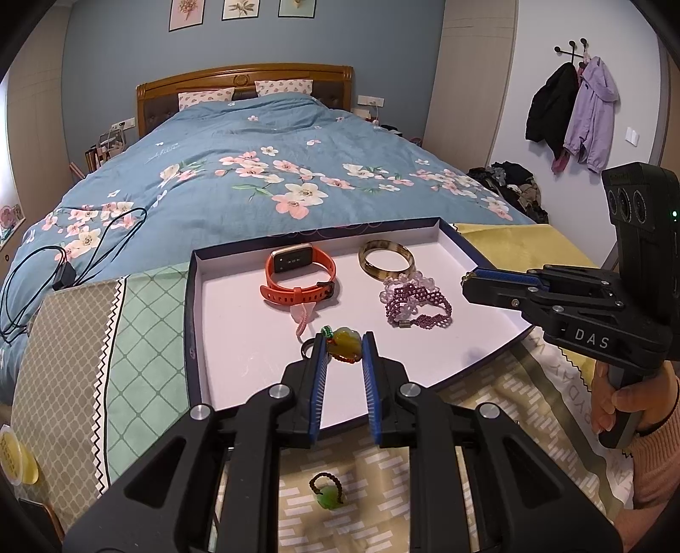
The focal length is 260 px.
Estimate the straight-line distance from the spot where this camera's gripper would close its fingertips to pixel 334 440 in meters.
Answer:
0.074

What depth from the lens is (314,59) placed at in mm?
1601

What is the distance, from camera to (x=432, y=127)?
219.6cm

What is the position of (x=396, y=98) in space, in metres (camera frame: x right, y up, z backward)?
(0.503, 1.658, -2.029)

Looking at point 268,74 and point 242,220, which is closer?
point 242,220

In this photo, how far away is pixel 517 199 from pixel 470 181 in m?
0.725

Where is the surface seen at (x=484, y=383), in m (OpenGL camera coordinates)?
(0.118, -0.092, -0.182)

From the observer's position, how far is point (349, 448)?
141 millimetres

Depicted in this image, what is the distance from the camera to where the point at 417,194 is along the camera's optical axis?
0.667m

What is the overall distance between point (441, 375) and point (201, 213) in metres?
0.449

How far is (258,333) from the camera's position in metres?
0.200

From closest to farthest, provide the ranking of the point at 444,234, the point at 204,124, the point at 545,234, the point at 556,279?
the point at 556,279 < the point at 444,234 < the point at 545,234 < the point at 204,124

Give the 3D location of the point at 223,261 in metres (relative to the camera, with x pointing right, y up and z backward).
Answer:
(-0.118, 0.012, -0.240)

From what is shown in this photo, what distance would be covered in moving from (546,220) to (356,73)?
1892mm

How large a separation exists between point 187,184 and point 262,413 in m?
0.592

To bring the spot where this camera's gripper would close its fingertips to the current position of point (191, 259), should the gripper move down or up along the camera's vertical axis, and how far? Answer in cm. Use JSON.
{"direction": "up", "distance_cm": 4.8}

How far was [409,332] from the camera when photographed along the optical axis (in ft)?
0.712

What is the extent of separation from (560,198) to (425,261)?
1.610 m

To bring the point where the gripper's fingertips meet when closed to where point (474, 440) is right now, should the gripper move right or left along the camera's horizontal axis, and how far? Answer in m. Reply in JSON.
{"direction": "right", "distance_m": 0.041}

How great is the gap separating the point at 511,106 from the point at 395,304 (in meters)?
2.042

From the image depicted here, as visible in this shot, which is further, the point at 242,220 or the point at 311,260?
the point at 242,220

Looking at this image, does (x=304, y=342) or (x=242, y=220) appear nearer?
(x=304, y=342)

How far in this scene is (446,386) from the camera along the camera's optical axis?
0.166 meters

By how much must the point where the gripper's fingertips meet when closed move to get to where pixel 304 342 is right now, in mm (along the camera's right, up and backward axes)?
(-30, -19, -69)

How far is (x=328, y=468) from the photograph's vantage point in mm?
129

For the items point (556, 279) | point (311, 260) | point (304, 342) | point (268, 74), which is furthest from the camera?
point (268, 74)

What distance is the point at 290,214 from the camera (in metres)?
0.457
